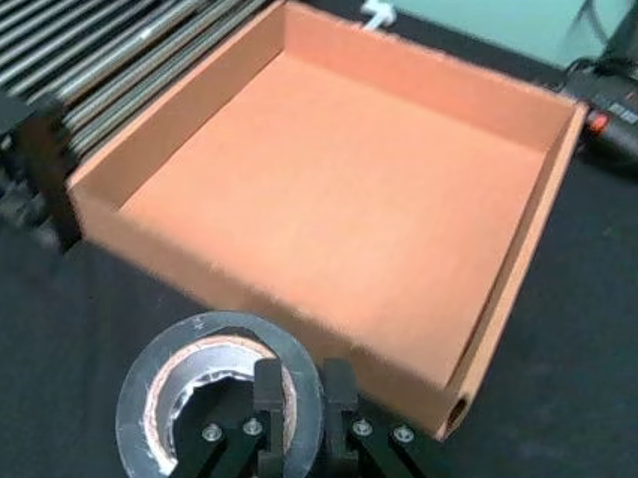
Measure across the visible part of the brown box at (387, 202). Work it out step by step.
Actual size ≈ 20.0 cm
Opposite edges: (177, 84), (521, 278)
Apparent size = √((521 - 177)² + (278 - 84)²) = 395 px
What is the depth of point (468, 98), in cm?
35.8
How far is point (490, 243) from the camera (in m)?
0.306
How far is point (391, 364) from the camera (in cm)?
22.1
